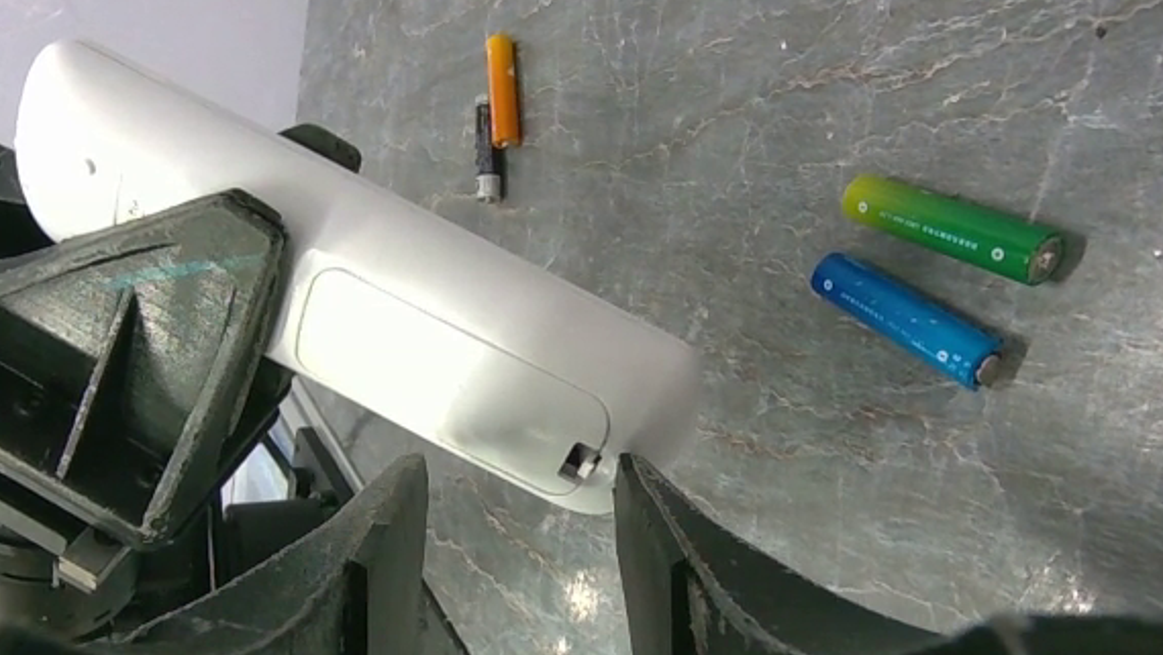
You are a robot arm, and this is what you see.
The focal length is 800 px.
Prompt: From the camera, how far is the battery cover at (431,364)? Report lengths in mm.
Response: The camera is 145 mm from the battery cover at (431,364).

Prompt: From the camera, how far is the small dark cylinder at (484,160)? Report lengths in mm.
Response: The camera is 313 mm from the small dark cylinder at (484,160).

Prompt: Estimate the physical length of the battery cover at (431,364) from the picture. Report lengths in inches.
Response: That's around 2.1 in.

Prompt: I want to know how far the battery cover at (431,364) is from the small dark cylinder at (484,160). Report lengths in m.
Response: Straight line: 0.187 m.

